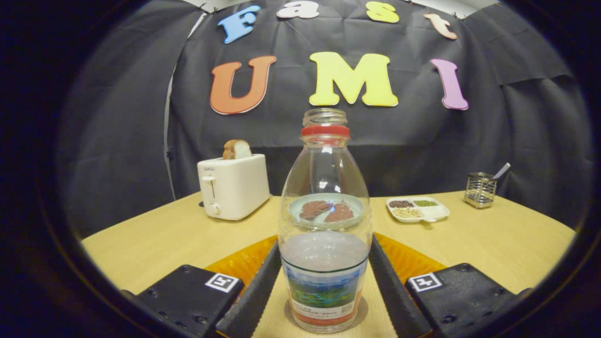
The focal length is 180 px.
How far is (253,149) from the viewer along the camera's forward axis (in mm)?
680

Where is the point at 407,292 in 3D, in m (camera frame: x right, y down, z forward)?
(0.048, 0.069, 0.057)

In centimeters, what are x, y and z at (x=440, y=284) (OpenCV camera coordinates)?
(6.3, 6.4, 4.9)

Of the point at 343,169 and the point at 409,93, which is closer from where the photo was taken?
the point at 343,169

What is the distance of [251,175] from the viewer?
1.568 ft

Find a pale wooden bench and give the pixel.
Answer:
(494, 244)

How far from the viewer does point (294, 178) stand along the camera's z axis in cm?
11.6

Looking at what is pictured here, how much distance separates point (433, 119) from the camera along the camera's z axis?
1.820 ft

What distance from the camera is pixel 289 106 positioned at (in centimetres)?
65.0

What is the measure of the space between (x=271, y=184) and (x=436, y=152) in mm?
653

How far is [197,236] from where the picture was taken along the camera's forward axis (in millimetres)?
318

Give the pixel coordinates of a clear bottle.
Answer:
(324, 227)

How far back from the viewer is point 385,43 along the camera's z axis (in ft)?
1.853

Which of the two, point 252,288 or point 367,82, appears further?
point 367,82

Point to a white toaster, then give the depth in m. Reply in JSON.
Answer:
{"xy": [234, 187], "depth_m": 0.409}

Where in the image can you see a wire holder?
[480, 190]

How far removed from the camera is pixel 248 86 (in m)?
0.675

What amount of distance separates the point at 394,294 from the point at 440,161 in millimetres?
718

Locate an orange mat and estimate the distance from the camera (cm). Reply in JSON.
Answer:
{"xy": [409, 258], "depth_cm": 9.0}

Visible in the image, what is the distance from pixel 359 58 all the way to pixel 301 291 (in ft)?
2.705

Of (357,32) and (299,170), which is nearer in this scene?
(299,170)

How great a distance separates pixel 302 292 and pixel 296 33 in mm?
967
